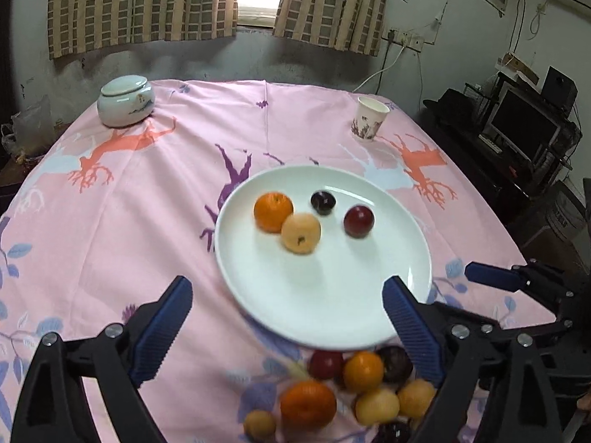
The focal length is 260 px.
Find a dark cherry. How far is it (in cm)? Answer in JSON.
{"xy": [360, 219], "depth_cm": 30.5}
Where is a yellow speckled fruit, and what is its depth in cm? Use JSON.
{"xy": [416, 397], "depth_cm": 15.6}
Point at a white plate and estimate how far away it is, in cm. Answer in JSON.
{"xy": [322, 299], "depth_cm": 25.5}
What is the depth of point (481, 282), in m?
0.17
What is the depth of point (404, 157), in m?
0.49
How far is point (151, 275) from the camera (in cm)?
24.4
